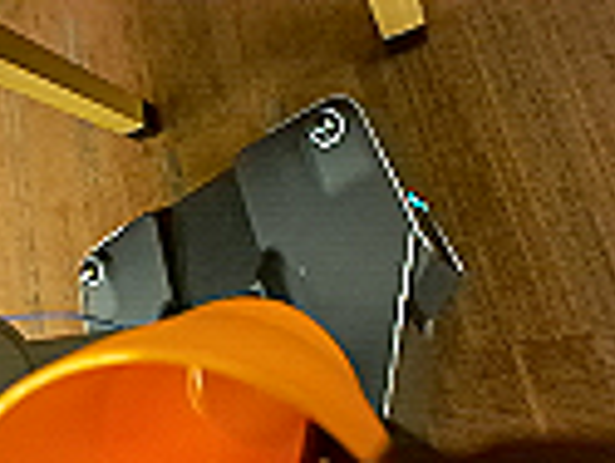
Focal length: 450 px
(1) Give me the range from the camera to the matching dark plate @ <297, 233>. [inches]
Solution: about 25.5 in
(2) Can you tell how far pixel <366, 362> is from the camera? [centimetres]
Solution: about 56.9 cm
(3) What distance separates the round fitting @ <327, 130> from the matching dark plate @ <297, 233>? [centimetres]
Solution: about 15.6 cm
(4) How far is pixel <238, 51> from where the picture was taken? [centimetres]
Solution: about 107.7 cm
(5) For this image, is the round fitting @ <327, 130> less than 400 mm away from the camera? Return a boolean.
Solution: false
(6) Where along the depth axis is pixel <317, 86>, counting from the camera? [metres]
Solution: about 0.981 m
